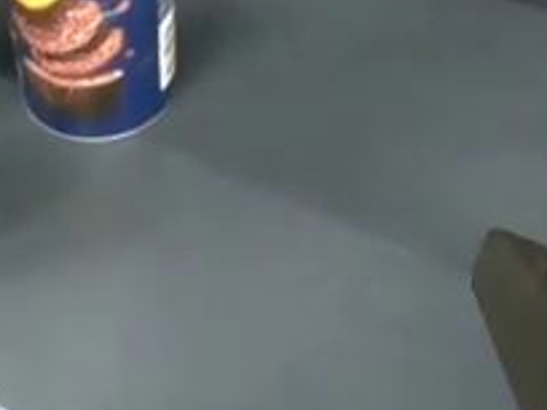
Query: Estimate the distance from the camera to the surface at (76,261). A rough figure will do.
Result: approx. 12 in
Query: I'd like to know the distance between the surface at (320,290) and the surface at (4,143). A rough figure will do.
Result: approx. 6 in
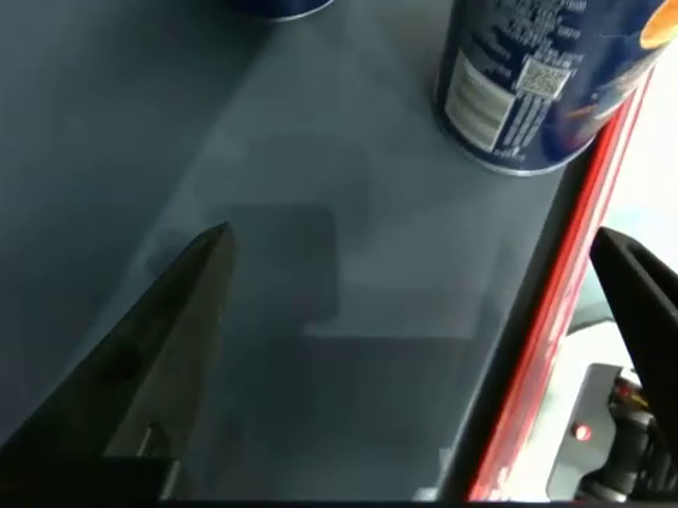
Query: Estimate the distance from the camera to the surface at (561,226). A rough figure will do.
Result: approx. 7 in
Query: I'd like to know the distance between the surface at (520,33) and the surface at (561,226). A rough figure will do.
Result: approx. 3 in
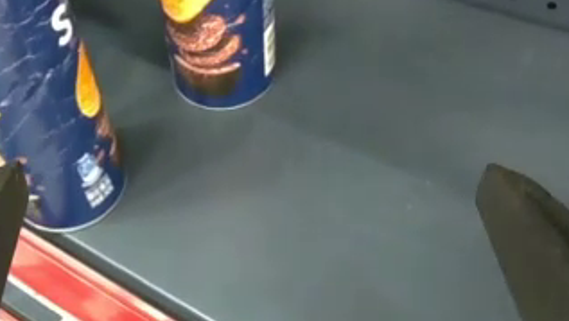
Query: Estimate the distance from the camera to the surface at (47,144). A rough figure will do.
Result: approx. 10 in
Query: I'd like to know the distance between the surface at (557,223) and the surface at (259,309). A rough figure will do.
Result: approx. 8 in
